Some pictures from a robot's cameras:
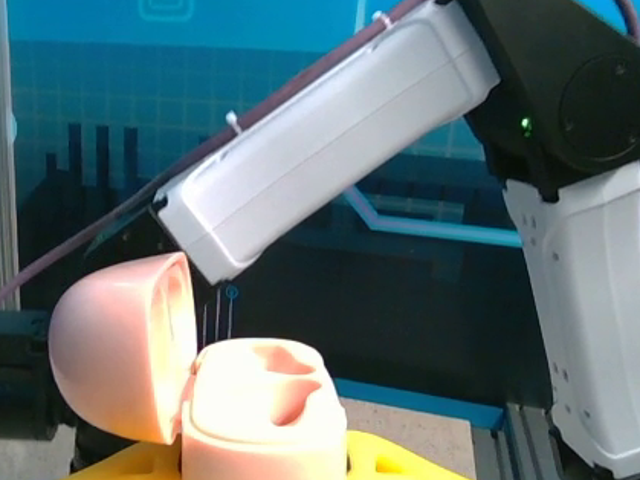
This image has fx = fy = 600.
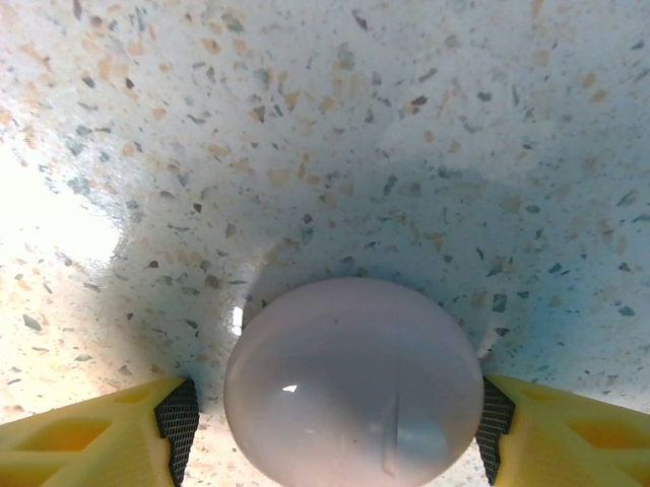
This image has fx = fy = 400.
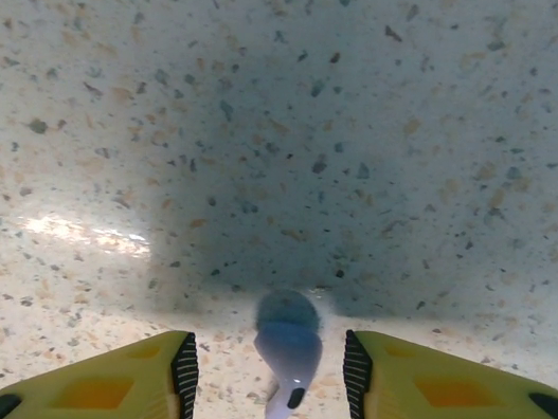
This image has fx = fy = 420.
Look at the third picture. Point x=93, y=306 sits 10.5 cm from the camera.
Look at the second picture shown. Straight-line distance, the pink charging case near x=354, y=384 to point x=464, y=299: 3.0 cm.
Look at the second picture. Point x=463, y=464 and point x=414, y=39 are 10.4 cm apart.
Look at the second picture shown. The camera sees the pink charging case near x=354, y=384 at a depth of 6.8 cm.
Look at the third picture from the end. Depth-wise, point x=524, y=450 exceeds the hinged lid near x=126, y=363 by 59.6 cm.
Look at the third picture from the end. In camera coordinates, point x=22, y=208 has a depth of 83.7 cm.
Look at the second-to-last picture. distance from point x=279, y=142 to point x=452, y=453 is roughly 6.6 cm
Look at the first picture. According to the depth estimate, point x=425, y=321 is 76.4 cm from the camera.
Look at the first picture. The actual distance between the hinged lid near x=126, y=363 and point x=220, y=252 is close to 23.4 cm.
